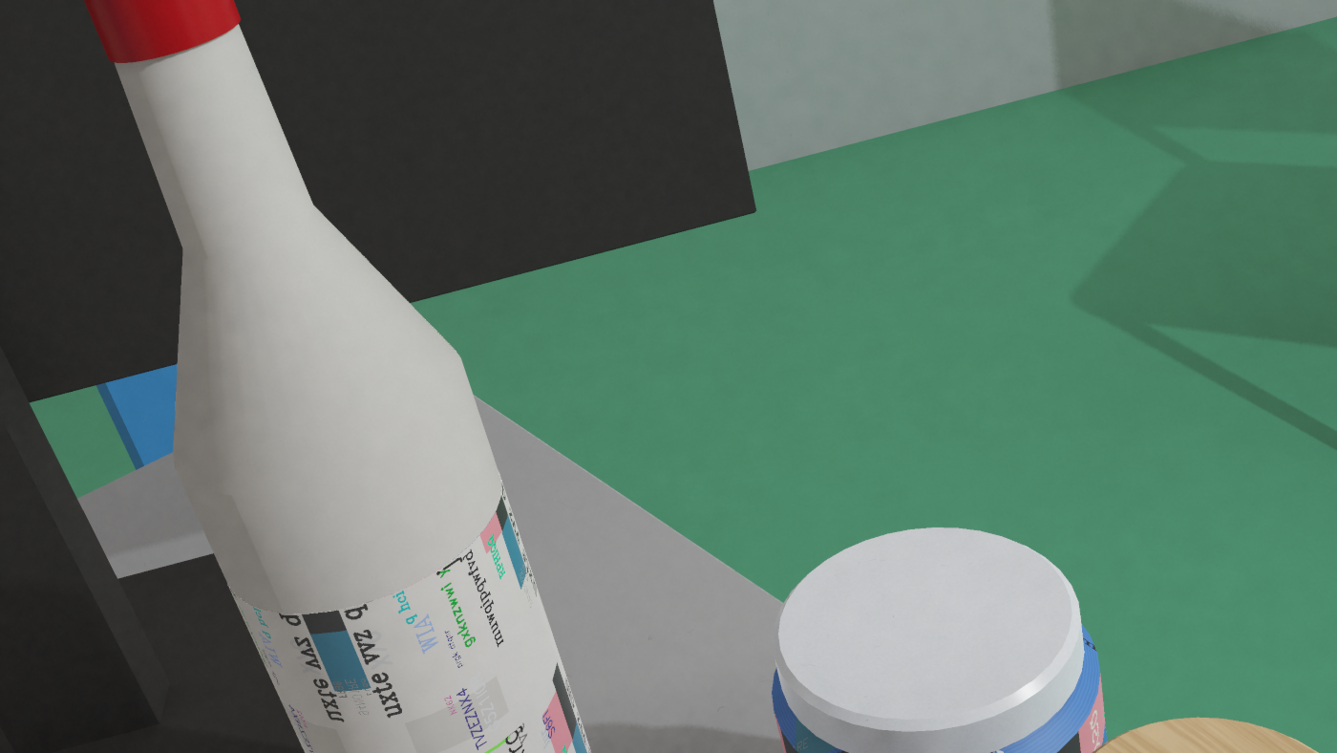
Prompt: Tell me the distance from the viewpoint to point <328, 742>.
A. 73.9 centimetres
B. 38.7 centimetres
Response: B. 38.7 centimetres

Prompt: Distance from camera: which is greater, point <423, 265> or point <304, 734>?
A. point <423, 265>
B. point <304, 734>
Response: A. point <423, 265>

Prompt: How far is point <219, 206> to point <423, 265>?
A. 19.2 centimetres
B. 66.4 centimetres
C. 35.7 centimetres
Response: A. 19.2 centimetres

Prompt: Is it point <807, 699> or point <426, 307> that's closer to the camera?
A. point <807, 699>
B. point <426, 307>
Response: A. point <807, 699>

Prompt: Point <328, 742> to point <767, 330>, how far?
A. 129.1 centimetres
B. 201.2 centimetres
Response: B. 201.2 centimetres

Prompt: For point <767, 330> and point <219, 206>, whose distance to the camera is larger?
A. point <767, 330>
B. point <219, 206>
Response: A. point <767, 330>

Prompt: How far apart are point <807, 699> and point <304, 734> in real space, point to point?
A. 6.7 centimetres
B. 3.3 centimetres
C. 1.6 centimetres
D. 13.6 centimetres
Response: D. 13.6 centimetres

